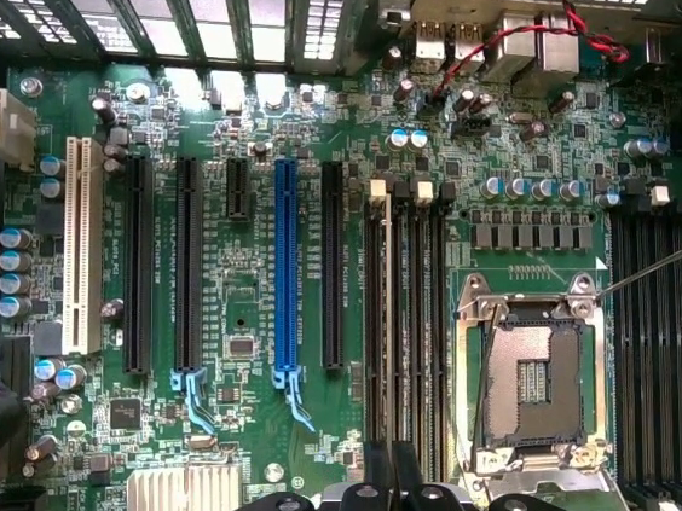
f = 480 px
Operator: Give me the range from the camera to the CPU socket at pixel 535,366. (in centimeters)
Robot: About 22.2cm.
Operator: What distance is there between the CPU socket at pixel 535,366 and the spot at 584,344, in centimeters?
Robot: About 2.8cm.
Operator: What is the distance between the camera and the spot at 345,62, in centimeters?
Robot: About 21.4cm.
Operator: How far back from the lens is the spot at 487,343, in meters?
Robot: About 0.218m.
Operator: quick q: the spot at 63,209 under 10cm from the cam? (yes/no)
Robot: No.
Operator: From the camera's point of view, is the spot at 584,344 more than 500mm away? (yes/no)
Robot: No.
